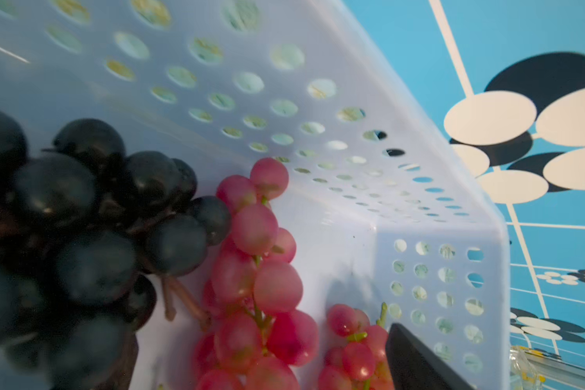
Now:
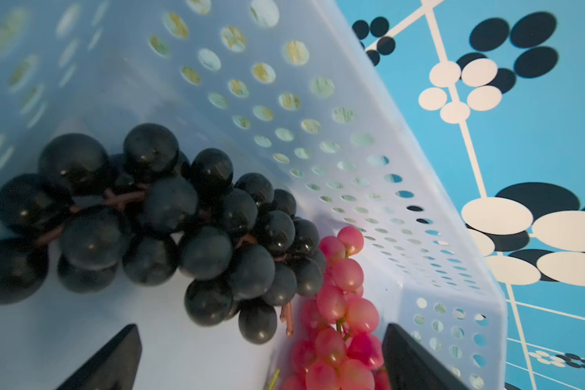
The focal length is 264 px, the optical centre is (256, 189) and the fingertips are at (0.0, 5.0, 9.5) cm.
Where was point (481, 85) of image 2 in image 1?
out of view
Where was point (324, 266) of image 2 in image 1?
[221, 222]
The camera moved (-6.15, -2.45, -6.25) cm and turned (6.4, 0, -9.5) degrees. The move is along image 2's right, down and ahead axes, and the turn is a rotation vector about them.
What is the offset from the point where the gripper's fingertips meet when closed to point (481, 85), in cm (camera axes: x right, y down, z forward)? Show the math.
Same point in image 1: out of view, so can't triangulate
Estimated depth: about 20.2 cm
Right of the camera: about 17.2 cm
Down from the camera: about -7.5 cm
Offset = (right, down, depth) - fingertips = (17.2, -7.5, 20.2) - (0.0, 5.0, 9.5) = (17.2, -12.5, 10.7) cm
If I closed now, would that point be between the fingertips? no
